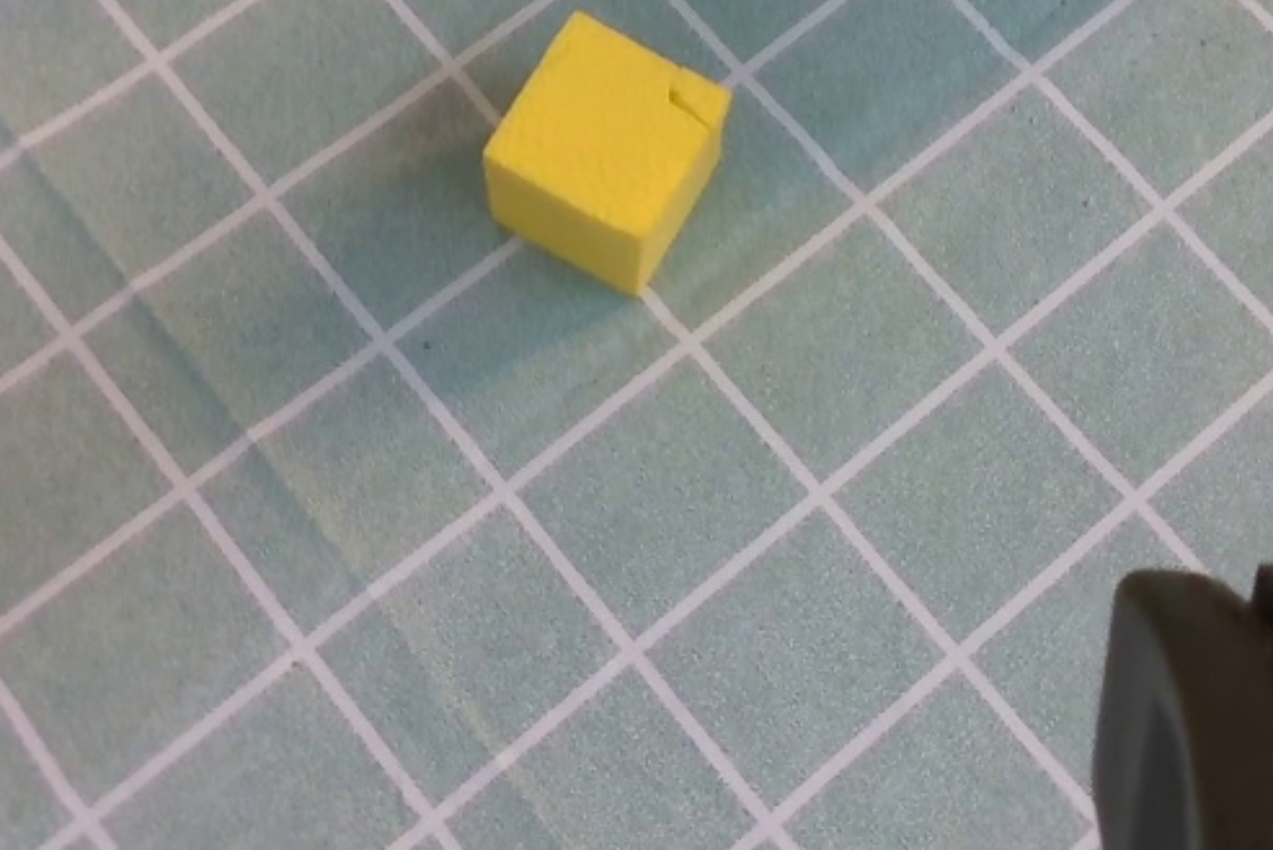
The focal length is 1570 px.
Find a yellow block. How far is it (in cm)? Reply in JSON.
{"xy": [600, 156], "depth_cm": 30.4}
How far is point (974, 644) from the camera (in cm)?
31.1
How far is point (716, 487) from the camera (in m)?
0.320
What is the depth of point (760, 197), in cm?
34.2
